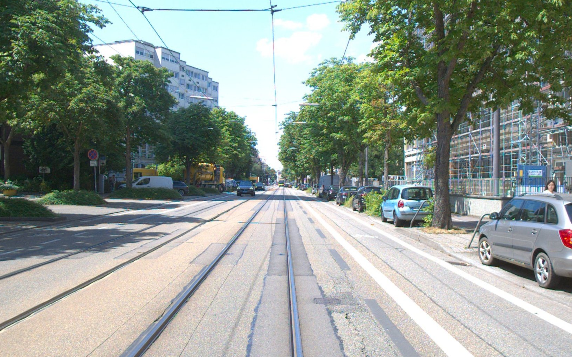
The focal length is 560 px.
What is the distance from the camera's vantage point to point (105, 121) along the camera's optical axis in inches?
1311

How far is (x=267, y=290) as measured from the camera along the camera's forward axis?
8.07 meters

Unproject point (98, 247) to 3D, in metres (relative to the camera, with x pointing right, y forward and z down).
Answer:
(-4.33, 13.07, 1.52)

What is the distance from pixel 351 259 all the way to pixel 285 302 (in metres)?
4.53

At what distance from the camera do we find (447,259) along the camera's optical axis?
12469 mm

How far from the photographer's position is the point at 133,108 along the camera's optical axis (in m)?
42.0

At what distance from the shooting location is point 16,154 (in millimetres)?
48586

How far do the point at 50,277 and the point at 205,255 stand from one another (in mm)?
3646

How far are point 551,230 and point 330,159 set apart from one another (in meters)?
47.7

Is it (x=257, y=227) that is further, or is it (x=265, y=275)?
(x=257, y=227)

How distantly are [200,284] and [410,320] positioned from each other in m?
3.56

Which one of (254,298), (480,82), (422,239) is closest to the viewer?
(254,298)

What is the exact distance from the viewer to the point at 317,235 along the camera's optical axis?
55.0 ft

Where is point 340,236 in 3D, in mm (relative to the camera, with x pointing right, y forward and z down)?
(1625, 16827, 1649)

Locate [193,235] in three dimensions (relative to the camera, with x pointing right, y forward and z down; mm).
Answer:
(-2649, 16254, 1554)

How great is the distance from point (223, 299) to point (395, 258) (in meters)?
5.58

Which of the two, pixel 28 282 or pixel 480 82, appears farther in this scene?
pixel 480 82

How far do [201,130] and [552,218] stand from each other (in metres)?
62.1

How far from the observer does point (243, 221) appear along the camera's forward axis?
2194 cm

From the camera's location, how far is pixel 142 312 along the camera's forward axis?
662 centimetres

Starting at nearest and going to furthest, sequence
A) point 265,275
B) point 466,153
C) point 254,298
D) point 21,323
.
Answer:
1. point 21,323
2. point 254,298
3. point 265,275
4. point 466,153

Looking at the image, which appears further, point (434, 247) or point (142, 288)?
point (434, 247)

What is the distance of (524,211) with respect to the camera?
34.1 ft
